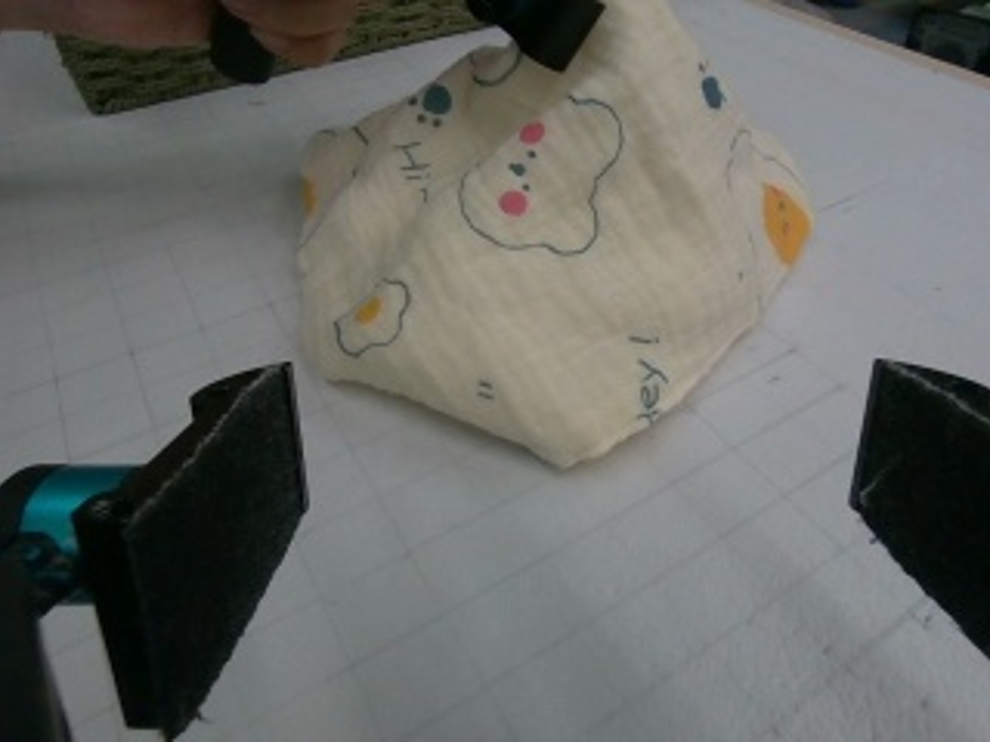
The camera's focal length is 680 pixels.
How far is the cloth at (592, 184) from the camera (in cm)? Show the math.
Actual size ≈ 14.6 cm
Opposite edges: (367, 386), (716, 75)
Apparent size = sqrt((716 - 367)^2 + (386 - 75)^2) = 467 px
Distance from the camera = focal length * actual size / apparent size = 680 * 14.6 / 467 = 21.3 cm
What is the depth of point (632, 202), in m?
0.203
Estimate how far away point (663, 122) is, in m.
0.199
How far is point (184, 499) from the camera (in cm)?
7.0
